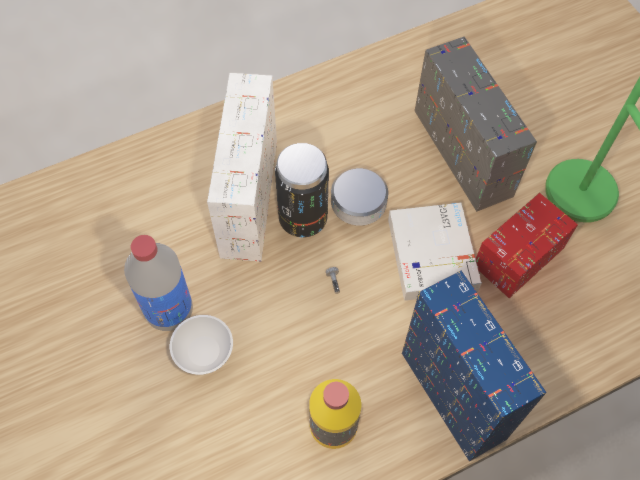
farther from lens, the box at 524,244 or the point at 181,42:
point at 181,42
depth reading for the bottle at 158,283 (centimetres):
99.7
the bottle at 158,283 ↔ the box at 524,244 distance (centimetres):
49.5
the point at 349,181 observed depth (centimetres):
119.3
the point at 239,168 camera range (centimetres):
105.2
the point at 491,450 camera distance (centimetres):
104.2
